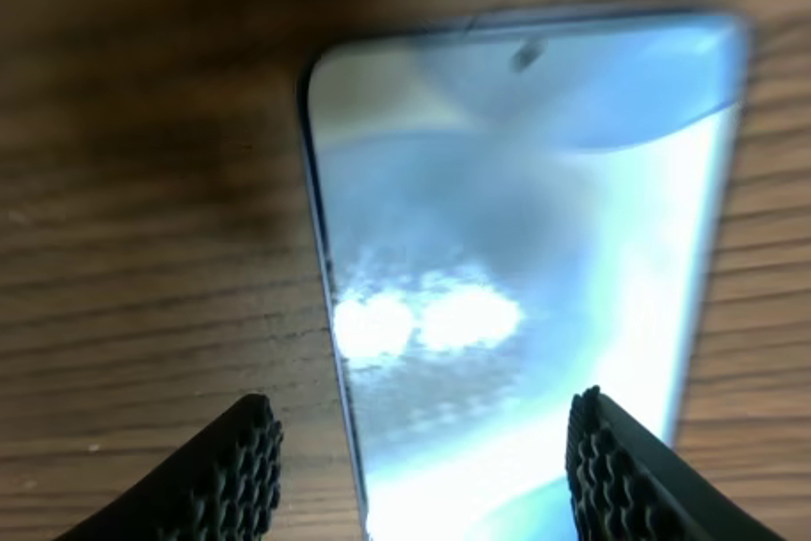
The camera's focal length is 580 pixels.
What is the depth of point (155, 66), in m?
0.096
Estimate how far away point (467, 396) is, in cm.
13.2
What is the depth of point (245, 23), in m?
0.094
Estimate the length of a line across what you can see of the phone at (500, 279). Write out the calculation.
Actual span ≈ 8.2 cm
Edge pixels: (326, 289), (705, 269)
Span in the image = sqrt((705 - 326)^2 + (289 - 269)^2) = 380 px
